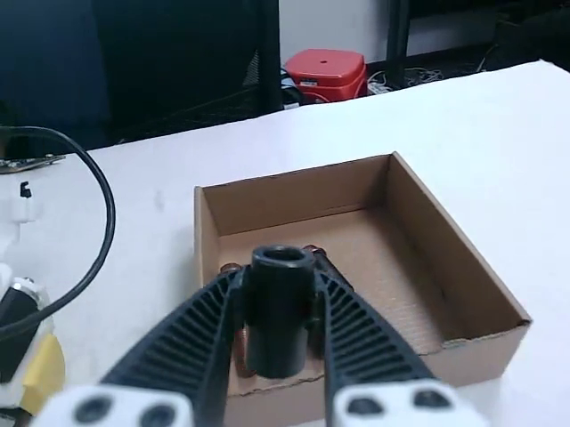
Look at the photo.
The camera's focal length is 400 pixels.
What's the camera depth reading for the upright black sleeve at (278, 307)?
0.122 m.
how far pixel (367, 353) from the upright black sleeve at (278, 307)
0.038 m.
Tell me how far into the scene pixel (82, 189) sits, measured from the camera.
0.446 m.
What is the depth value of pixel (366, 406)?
0.074 m.
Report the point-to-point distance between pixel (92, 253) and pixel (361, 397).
0.358 m.
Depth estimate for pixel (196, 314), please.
0.104 m.
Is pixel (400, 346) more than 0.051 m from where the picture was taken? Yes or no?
Yes.
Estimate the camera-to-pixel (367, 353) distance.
0.091 m.
